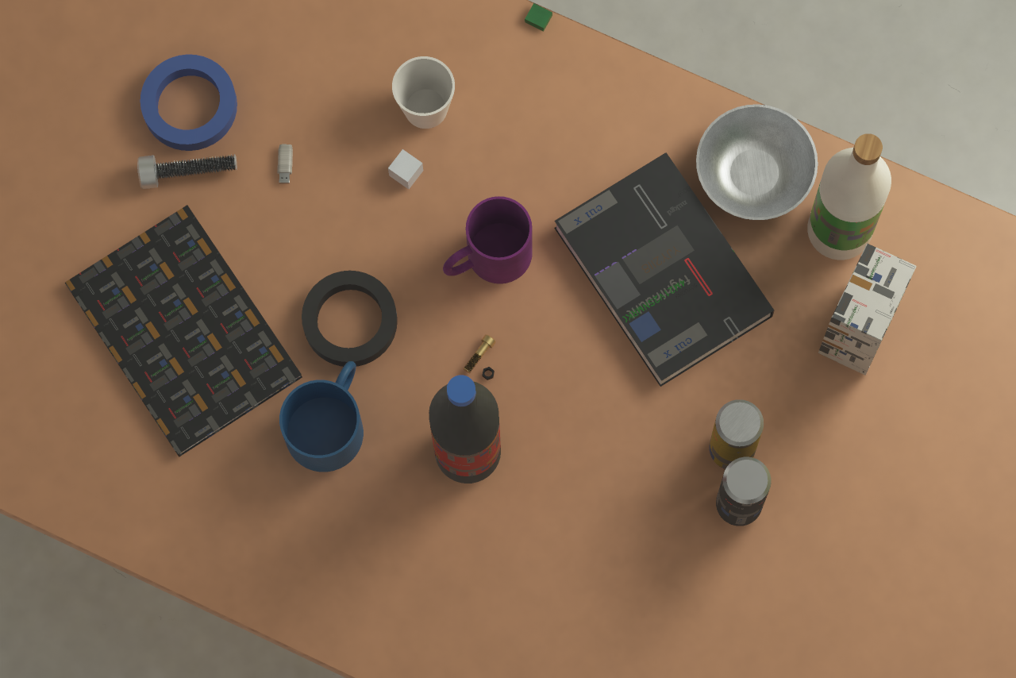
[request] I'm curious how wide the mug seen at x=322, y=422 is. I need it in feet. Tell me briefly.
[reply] Approximately 0.3 ft.
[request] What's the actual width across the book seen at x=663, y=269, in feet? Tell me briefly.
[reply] It's about 0.5 ft across.
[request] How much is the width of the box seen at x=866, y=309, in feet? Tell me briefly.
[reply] Just about 0.2 ft.
